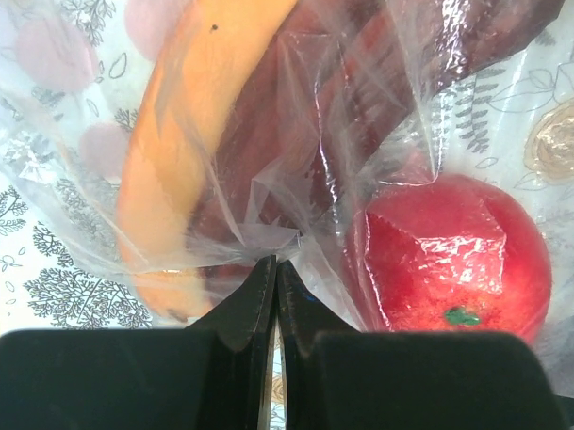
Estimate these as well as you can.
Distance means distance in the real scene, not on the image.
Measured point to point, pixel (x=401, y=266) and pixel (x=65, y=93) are 14.5 cm apart.
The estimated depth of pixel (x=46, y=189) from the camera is 16.7 cm.
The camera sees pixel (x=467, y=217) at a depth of 12.5 cm.
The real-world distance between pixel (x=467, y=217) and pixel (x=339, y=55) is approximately 7.5 cm.
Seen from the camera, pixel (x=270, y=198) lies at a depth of 16.6 cm.
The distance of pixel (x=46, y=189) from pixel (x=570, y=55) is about 22.6 cm.
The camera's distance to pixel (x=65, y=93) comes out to 14.4 cm.
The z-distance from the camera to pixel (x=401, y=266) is 12.8 cm.
